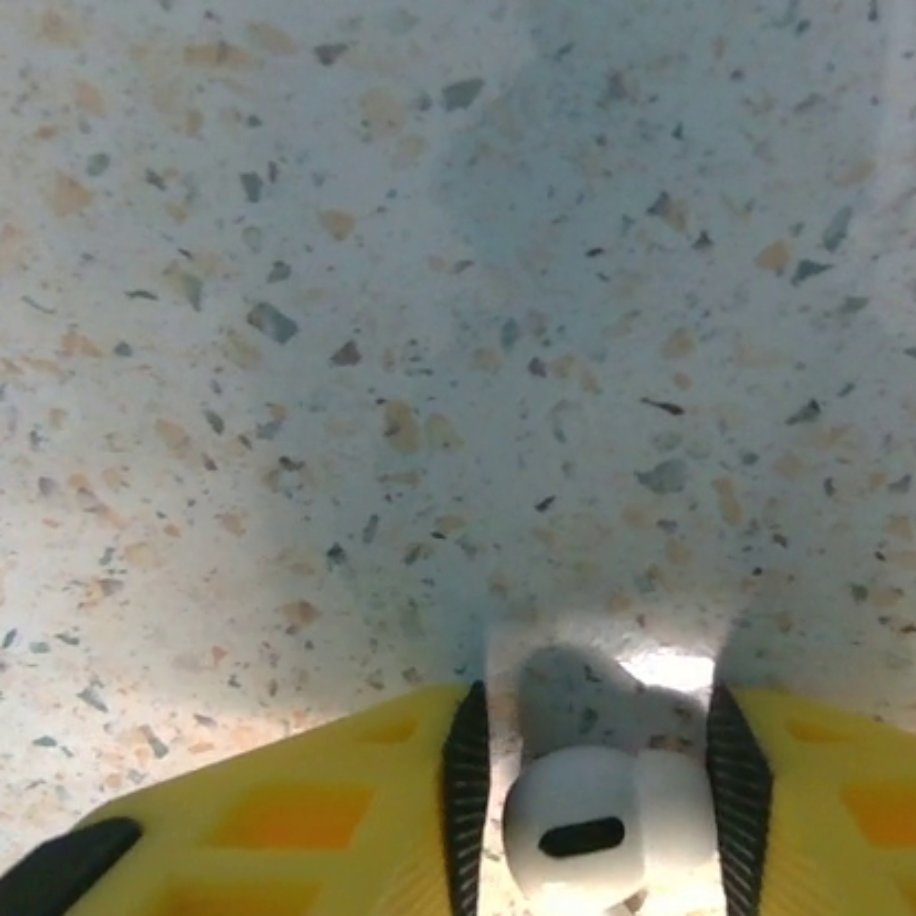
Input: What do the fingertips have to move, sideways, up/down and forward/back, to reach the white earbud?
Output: 2mm left, 0mm down, 12mm back
